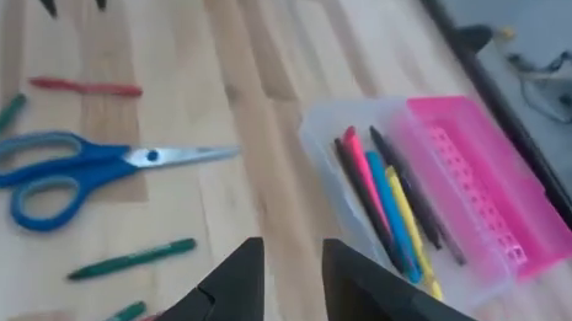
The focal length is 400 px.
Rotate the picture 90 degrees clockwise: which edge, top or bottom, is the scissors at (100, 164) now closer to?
top

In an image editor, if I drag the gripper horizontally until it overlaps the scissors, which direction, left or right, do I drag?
left

